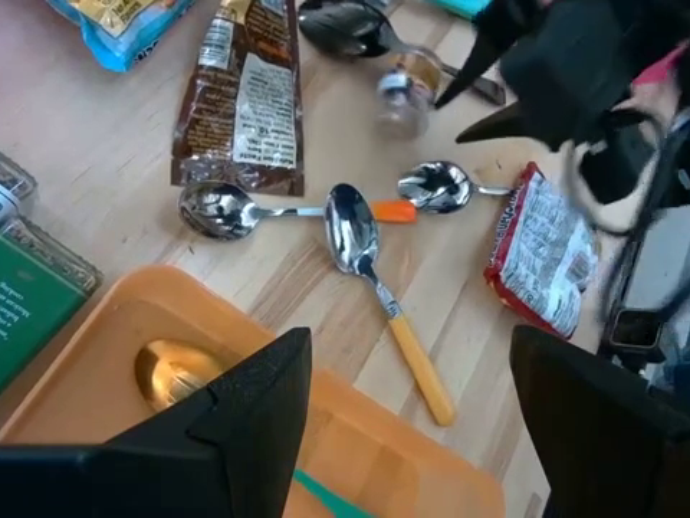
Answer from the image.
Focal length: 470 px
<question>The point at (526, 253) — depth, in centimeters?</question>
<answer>37</answer>
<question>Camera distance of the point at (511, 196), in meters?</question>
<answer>0.40</answer>
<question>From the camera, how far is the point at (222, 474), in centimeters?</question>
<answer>6</answer>
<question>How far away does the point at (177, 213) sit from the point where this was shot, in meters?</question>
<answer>0.26</answer>
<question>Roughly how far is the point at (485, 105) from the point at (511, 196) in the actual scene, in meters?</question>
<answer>0.08</answer>
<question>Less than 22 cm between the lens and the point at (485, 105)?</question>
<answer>Nope</answer>
